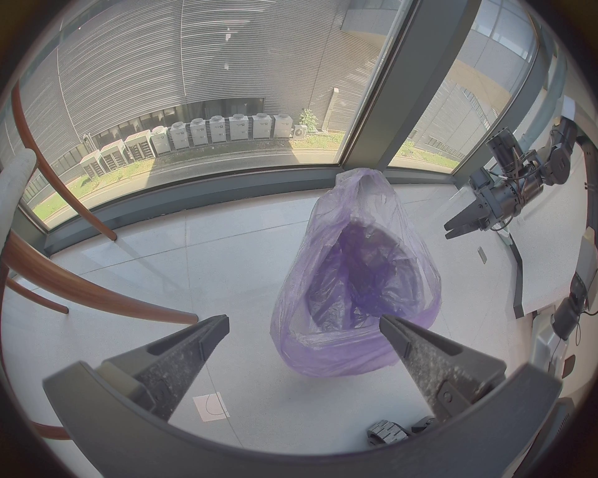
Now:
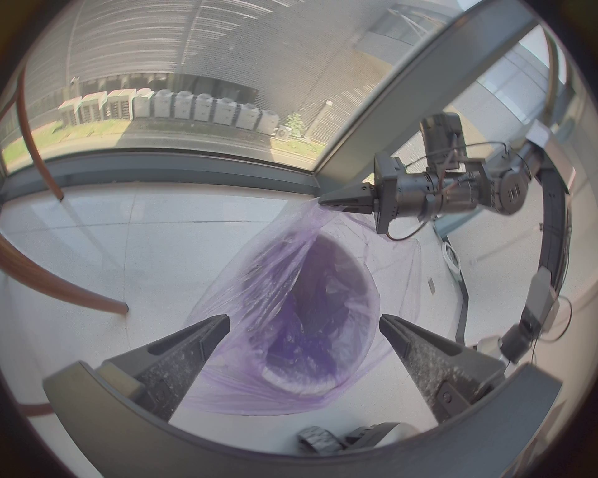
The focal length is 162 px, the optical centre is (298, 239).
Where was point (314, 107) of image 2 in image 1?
[322, 98]
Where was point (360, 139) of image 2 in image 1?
[377, 118]
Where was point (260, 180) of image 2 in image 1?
[291, 183]
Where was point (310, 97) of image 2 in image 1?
[316, 91]
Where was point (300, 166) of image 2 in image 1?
[326, 161]
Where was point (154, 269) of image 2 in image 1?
[214, 283]
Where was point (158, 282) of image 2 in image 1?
[220, 294]
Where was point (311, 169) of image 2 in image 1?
[337, 161]
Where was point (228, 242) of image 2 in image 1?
[275, 247]
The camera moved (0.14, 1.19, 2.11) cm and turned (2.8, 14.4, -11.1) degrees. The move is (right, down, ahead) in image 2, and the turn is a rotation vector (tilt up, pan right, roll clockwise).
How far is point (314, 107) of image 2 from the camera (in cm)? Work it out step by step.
Same point in image 1: (322, 98)
Lens distortion: too large to triangulate
Depth by eye ≈ 41.6 cm
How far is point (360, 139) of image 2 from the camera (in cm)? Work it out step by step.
Same point in image 1: (377, 118)
Lens distortion: too large to triangulate
Depth by eye ≈ 45.5 cm
